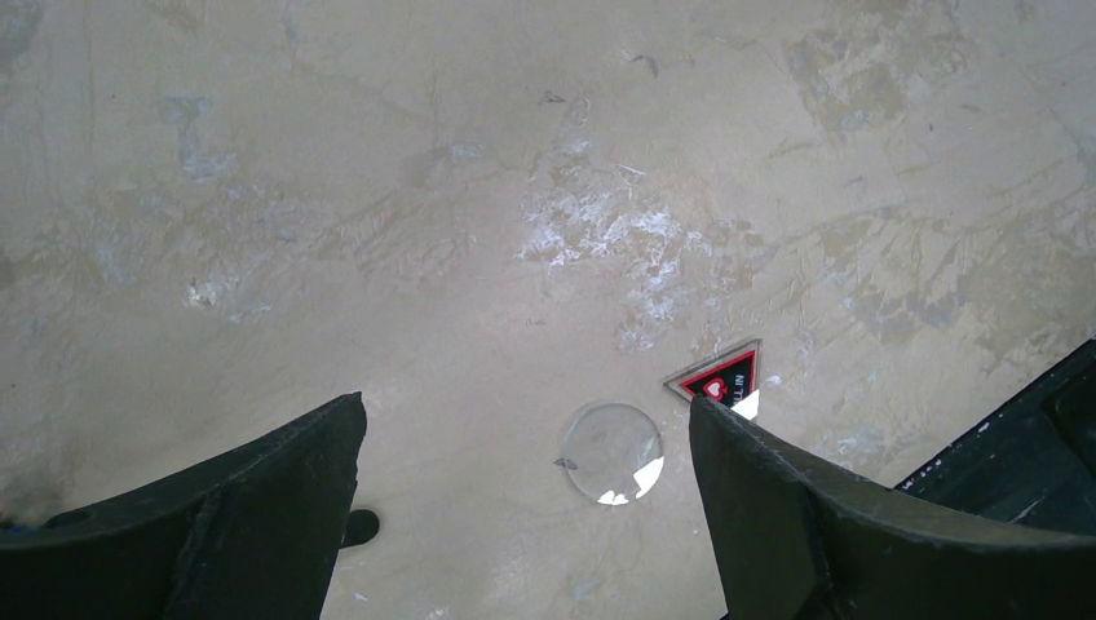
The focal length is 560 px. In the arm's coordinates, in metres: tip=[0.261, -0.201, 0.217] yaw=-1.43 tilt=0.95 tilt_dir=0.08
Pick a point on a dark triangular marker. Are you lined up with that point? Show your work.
Dark triangular marker: pixel (720, 377)
Going straight down, the gripper lands at: (511, 386)
Offset right in the image: about 0.135 m
Offset up in the image: about 0.006 m
Image right, in the arm's axes = (cos(yaw), sin(yaw)) = (cos(-1.43), sin(-1.43)) = (0.140, -0.990)
Image up, in the arm's axes = (-sin(yaw), cos(yaw)) = (0.990, 0.140)
Move = offset right * image right + offset up * image up = 0.135 * (0.140, -0.990) + 0.006 * (0.990, 0.140) = (0.025, -0.133) m
New position = tip + move = (0.261, -0.201) + (0.025, -0.133) = (0.286, -0.334) m
Length of the move = sqrt(0.025^2 + (-0.133)^2) = 0.135 m
Lined up (within 0.02 m)? 0.135 >= 0.02, so no
